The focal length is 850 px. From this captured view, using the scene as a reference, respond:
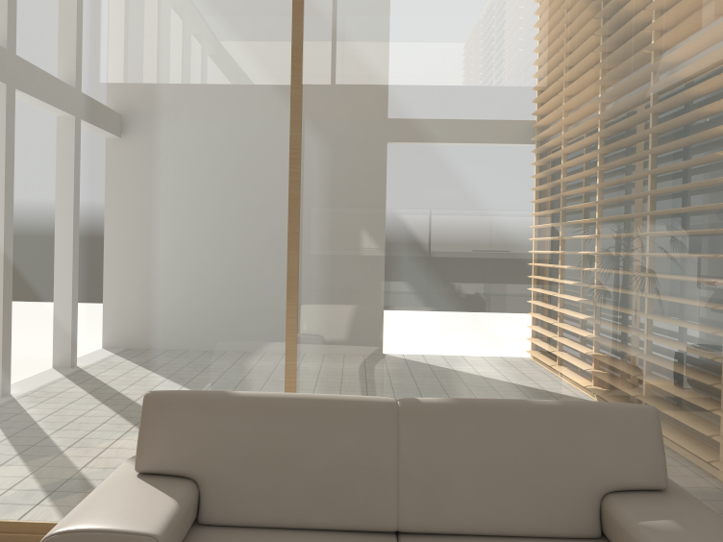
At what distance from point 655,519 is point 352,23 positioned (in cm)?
231

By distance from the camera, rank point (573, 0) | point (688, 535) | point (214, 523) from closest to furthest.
point (688, 535), point (214, 523), point (573, 0)

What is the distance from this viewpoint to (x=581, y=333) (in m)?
3.73

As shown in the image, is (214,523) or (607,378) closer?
(214,523)

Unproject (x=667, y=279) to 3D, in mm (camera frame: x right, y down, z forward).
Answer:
(1309, 34, 3730)

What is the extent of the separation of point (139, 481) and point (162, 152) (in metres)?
1.55

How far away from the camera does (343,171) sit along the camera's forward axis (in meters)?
3.70

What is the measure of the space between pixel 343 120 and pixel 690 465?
211cm

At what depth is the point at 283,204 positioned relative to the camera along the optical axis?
3.73m

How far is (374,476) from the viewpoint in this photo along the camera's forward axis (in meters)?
2.83

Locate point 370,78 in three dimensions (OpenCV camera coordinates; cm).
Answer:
(4, -84, 370)

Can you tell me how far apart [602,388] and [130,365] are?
2.06 meters

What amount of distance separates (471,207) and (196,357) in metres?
1.38

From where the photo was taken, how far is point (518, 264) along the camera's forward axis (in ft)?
12.2

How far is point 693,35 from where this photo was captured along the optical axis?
370 centimetres

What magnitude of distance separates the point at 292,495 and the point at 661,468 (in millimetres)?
1215

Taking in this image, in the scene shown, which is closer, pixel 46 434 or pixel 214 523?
pixel 214 523

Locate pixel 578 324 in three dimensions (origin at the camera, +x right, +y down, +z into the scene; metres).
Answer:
(0.93, 0.23, 3.73)

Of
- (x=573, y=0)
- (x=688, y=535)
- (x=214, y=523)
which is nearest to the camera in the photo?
(x=688, y=535)

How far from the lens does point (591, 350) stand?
12.3ft

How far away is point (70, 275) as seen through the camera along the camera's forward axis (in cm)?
373

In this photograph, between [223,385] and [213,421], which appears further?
[223,385]

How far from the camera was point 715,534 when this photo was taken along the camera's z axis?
8.05ft
